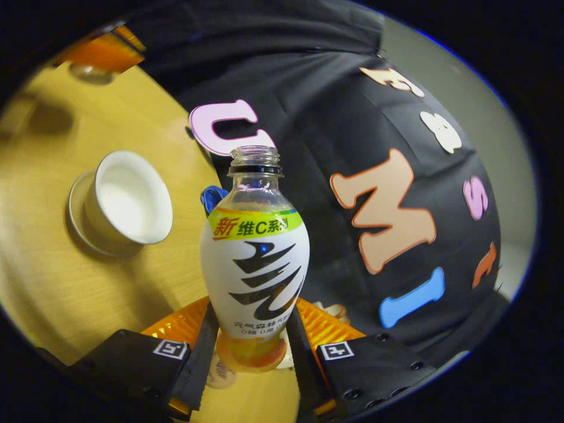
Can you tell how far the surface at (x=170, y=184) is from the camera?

approx. 35.3 cm

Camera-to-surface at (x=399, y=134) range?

approx. 61.4 cm

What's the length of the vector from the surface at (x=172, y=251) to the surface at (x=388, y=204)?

approx. 63.7 cm

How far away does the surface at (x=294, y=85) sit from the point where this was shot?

approx. 71.7 cm

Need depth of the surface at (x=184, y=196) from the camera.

approx. 39.8 cm

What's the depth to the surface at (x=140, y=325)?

approx. 12.6 cm

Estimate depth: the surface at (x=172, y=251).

approx. 26.9 cm

